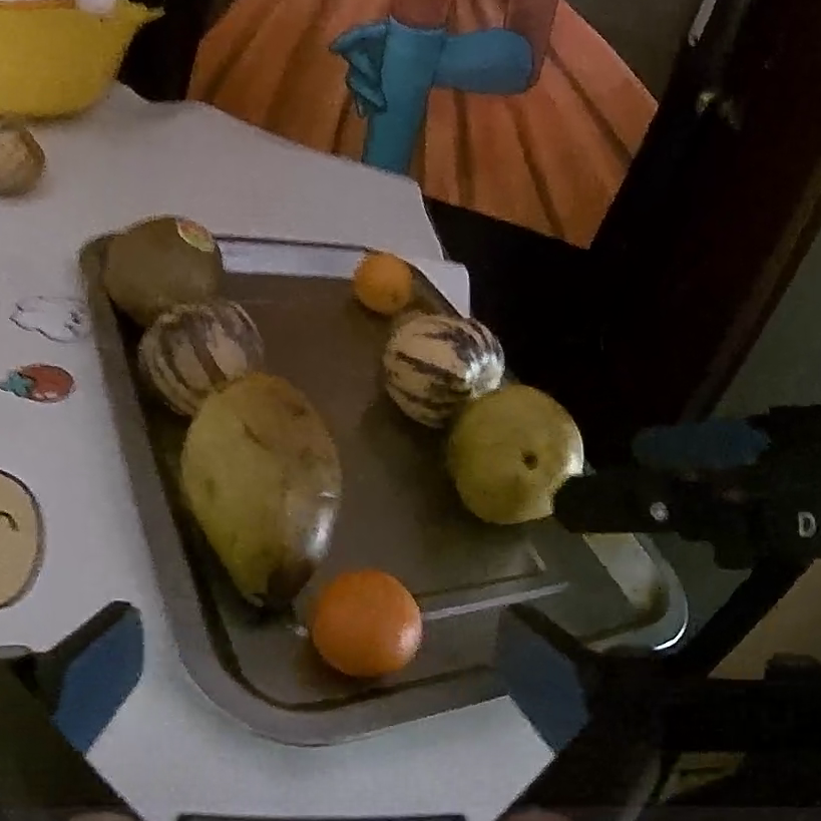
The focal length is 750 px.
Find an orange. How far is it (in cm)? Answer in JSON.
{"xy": [365, 616], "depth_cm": 21.3}
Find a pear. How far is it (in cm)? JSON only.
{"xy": [515, 448], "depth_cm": 26.5}
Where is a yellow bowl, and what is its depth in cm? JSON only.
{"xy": [37, 63], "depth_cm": 47.2}
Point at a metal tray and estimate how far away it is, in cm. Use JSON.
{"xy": [404, 520], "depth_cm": 28.7}
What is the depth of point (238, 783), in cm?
18.4
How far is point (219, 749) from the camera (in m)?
0.190
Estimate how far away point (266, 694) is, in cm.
20.9
